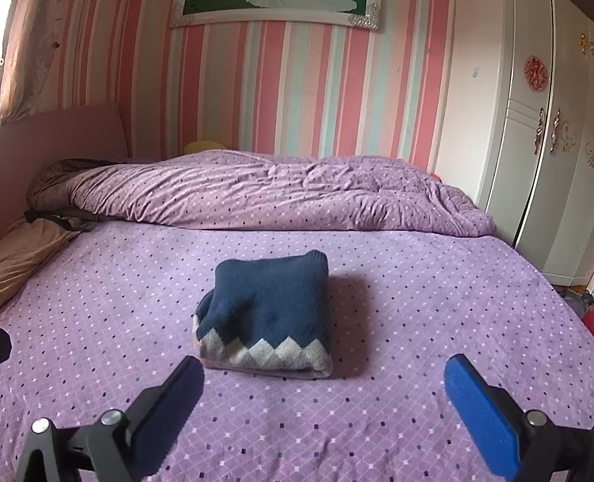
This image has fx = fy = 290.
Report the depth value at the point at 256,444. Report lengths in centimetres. around 33.8 cm
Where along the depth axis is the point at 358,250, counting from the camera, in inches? around 35.9 in
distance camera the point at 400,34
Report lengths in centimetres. around 147.3 cm
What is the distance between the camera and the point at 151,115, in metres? around 1.728 m
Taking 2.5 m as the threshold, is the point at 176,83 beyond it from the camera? no
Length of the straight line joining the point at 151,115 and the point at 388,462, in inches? around 85.7 in
